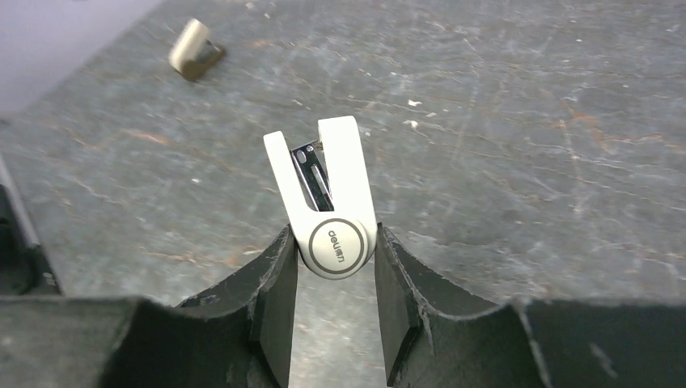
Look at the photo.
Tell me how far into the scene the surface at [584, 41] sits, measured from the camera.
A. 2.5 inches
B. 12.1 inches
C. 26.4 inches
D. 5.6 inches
B
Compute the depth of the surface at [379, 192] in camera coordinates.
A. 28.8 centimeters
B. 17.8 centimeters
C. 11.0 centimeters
A
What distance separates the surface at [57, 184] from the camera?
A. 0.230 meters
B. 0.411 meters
B
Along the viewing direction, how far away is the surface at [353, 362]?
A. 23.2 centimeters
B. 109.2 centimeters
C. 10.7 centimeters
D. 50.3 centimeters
A
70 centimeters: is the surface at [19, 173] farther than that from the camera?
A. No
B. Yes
A
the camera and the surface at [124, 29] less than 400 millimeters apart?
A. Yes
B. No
B
